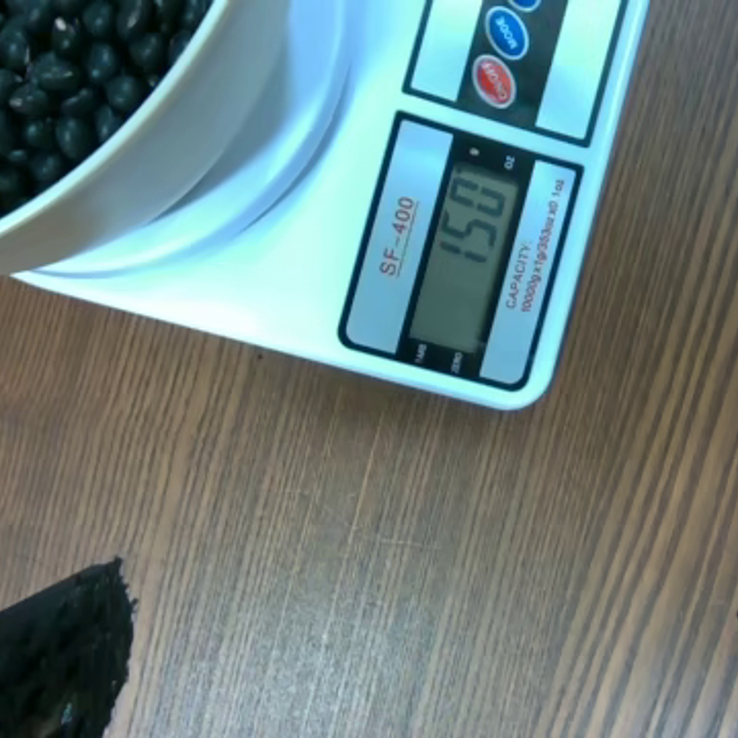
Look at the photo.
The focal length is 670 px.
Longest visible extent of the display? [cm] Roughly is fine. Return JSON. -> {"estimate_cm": 5}
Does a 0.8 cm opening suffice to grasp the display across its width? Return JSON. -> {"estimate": false}
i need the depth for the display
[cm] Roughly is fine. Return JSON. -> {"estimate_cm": 19}
